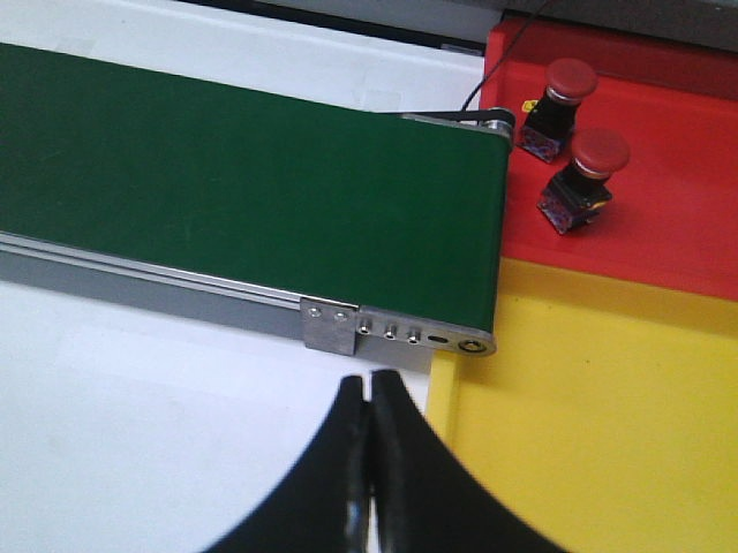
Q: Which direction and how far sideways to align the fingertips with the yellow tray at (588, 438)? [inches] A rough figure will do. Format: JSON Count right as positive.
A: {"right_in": 5}
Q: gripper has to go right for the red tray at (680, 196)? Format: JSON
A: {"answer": true}
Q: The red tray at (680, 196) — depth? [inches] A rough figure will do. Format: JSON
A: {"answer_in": 18}
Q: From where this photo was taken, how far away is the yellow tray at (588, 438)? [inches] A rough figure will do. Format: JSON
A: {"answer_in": 14}
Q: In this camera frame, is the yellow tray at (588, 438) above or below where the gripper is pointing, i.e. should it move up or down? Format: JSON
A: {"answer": "down"}
